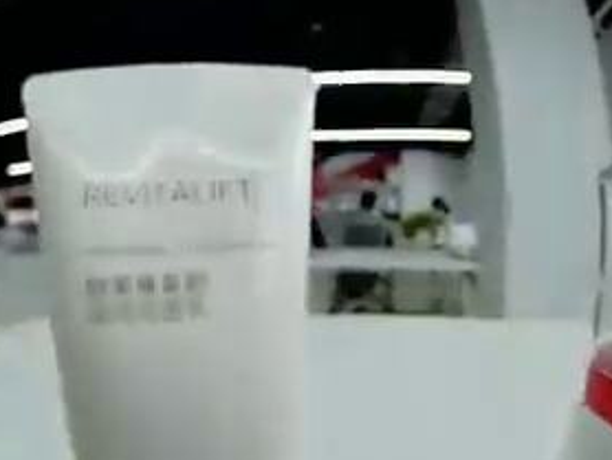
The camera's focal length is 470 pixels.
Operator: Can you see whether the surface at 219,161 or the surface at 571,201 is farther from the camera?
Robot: the surface at 571,201
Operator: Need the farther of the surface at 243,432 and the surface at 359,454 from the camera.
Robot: the surface at 359,454
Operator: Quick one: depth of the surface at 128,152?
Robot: 7.2 cm
